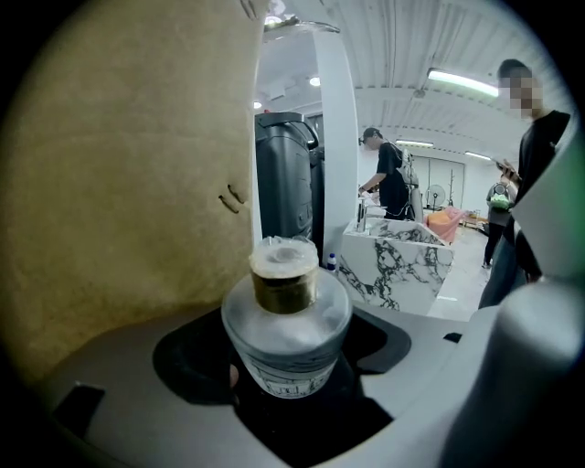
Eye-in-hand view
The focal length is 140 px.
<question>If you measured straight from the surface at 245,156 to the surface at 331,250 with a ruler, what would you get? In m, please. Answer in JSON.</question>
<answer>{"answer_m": 1.149}</answer>
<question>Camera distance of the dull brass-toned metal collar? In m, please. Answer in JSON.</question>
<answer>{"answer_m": 0.055}</answer>
